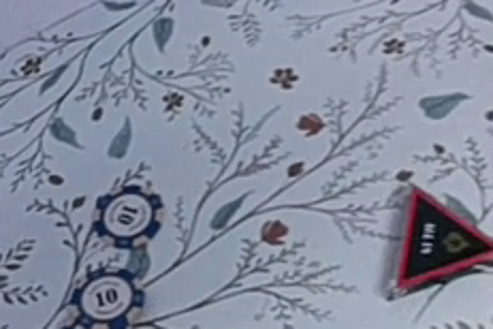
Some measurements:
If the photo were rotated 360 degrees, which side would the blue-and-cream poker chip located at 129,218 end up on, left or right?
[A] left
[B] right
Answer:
A
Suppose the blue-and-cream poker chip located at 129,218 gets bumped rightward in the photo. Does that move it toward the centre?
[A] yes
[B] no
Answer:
A
